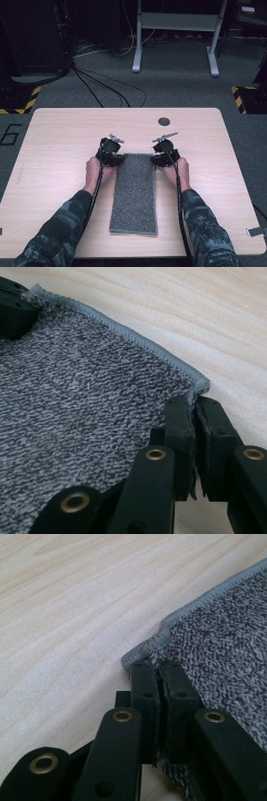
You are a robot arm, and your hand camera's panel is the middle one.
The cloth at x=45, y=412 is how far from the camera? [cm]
The cloth at x=45, y=412 sits about 10.5 centimeters away.
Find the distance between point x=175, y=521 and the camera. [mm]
It's roughly 100 millimeters from the lens.
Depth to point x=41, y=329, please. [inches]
Close to 5.1 inches.
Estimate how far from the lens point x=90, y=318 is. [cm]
12.8 centimeters or so.
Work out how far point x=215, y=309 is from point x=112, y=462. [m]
Estimated: 0.102 meters.
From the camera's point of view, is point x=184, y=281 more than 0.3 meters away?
no
